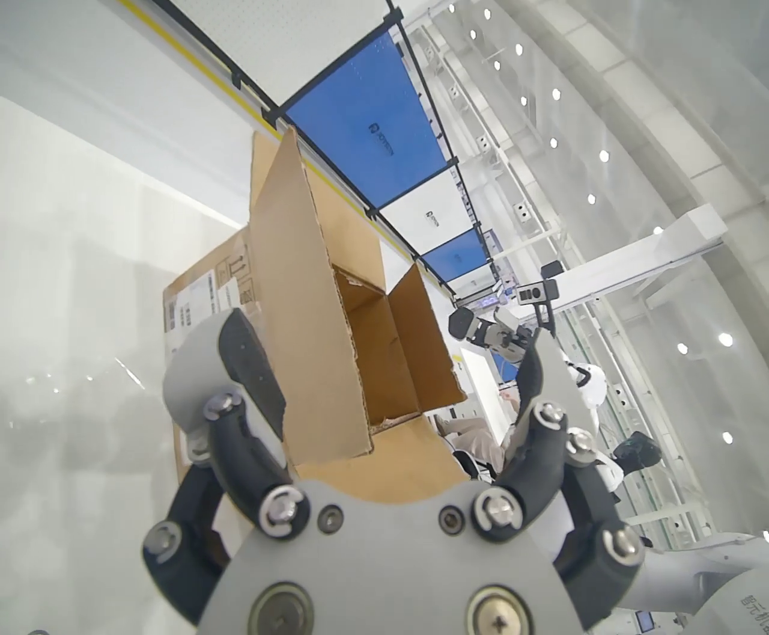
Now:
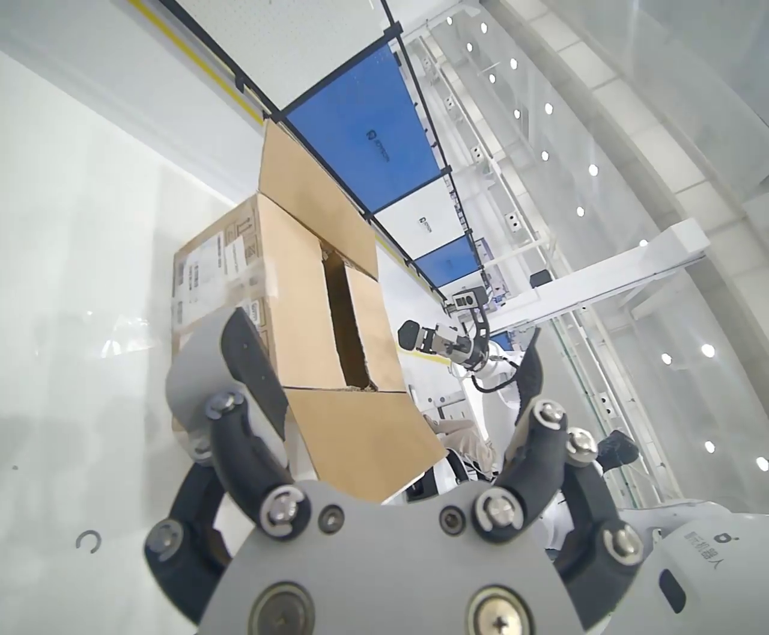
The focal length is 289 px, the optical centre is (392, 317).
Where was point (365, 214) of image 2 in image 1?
[370, 211]
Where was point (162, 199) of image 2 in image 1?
[126, 215]
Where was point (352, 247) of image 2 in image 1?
[356, 260]
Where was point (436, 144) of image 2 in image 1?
[441, 135]
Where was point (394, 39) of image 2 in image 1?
[395, 27]
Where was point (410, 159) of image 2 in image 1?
[414, 152]
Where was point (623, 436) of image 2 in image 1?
[645, 438]
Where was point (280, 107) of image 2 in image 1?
[279, 103]
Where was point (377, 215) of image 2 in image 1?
[382, 211]
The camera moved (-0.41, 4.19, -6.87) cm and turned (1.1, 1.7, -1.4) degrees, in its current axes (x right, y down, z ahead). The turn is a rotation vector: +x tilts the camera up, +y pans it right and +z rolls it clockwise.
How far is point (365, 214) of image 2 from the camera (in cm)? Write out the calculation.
In image 1: (370, 211)
Lens distortion: small
Without the rotation = (370, 211) rotated by (-1.1, -1.7, 1.4) degrees = (364, 216)
Shift in y = 216 - 214 = 2 px, too small to triangulate
Estimated depth ~ 343.8 cm
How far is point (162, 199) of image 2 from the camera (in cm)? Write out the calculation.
In image 1: (126, 215)
Lens distortion: too large to triangulate
Estimated depth ~ 39.7 cm
